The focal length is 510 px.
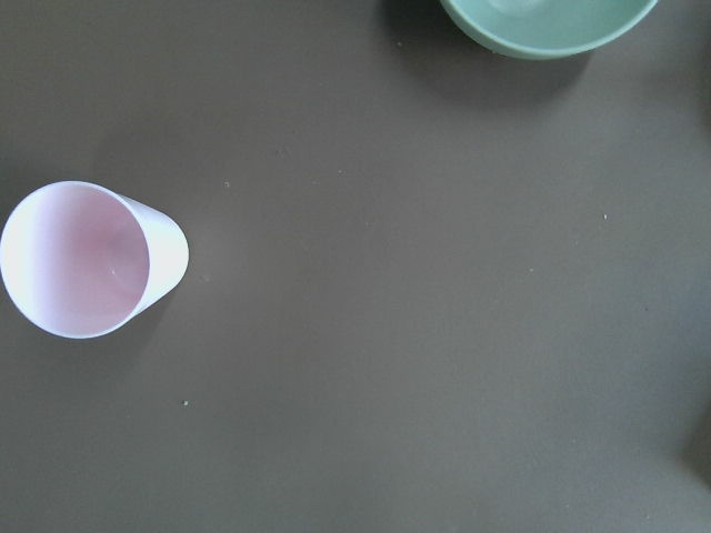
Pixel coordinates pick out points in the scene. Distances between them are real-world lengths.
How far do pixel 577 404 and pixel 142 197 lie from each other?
1.021 feet

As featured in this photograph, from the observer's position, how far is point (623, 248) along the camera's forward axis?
327 mm

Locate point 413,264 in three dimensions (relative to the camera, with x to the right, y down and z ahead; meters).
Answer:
(0.037, 0.000, 0.330)

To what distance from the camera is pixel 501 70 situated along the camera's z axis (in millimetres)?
322

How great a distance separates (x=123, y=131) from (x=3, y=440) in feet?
0.724

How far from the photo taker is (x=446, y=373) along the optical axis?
0.334 m

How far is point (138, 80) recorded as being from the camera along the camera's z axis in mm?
326

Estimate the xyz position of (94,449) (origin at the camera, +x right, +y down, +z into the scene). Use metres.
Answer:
(-0.174, 0.123, 0.340)

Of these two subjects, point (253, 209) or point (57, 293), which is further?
point (253, 209)

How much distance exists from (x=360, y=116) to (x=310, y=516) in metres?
0.264

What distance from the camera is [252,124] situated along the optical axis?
0.327 meters

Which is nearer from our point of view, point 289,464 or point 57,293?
point 57,293

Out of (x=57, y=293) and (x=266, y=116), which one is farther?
(x=266, y=116)

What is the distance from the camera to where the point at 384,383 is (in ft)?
1.099

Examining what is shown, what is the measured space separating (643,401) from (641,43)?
227mm

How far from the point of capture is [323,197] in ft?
1.078

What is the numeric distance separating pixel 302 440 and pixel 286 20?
270mm

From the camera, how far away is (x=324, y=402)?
33.6 centimetres

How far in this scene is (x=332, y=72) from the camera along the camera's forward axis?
324 millimetres

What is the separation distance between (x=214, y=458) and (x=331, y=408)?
84mm

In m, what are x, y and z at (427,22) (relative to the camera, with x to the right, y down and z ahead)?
(0.044, -0.152, 0.321)
